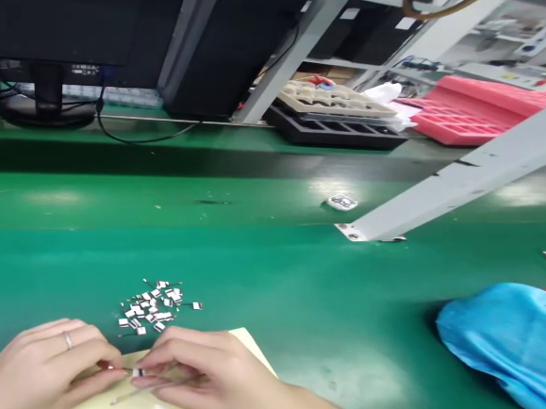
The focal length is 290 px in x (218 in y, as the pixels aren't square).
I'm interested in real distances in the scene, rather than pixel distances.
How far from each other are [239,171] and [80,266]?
0.443 metres

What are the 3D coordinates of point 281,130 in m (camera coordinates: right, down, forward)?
(0.018, -0.228, 0.774)

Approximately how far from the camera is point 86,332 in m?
0.182

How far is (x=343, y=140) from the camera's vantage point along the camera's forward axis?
32.12 inches

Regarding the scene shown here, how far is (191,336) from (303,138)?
0.641 m

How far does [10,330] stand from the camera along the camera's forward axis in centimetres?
18.9

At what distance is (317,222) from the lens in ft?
1.776

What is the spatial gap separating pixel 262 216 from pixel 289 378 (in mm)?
263

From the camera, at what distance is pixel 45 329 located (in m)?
0.171

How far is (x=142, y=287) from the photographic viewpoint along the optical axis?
0.290m

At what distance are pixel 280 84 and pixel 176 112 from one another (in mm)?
221

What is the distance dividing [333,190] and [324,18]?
0.391 m

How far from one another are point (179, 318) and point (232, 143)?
20.48 inches

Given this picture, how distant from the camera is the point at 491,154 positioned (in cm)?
46.2

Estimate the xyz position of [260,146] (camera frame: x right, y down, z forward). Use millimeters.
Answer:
(-25, -173, 727)

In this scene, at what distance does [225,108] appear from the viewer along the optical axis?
71.2cm

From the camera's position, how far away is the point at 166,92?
0.654 metres

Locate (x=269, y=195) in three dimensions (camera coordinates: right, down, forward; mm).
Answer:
(-5, -20, 551)
